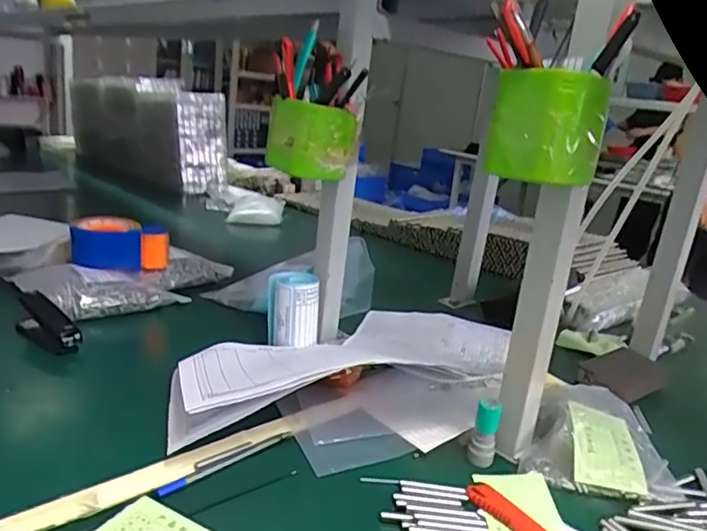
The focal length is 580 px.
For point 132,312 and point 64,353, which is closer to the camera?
point 64,353

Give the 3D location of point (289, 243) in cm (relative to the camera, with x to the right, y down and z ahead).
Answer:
(-16.7, -5.6, 150.5)

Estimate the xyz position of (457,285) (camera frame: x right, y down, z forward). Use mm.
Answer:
(186, 36, 1026)

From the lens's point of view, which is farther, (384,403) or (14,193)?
(14,193)

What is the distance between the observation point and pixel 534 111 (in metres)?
0.431

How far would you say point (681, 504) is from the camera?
0.526 meters

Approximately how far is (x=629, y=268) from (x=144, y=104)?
152.7cm

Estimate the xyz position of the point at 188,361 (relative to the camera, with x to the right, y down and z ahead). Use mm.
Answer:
(-189, 110, 662)

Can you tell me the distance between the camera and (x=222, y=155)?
1973 millimetres

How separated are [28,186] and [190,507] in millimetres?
1610

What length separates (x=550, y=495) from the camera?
53.2 cm

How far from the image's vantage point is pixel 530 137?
17.06 inches

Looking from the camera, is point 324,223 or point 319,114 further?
point 324,223

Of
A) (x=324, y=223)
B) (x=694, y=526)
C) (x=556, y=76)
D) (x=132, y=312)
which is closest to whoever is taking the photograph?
(x=556, y=76)

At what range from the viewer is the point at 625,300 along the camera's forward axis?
3.434ft

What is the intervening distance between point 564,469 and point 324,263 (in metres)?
0.375

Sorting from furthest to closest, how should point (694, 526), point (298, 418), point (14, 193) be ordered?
point (14, 193)
point (298, 418)
point (694, 526)

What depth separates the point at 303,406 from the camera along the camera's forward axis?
2.102ft

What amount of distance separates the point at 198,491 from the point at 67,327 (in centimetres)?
32.9

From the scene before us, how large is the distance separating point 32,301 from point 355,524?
0.537 m

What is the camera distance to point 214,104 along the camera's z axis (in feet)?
6.103

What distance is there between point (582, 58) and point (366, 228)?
110.0cm

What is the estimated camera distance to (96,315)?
0.815 meters
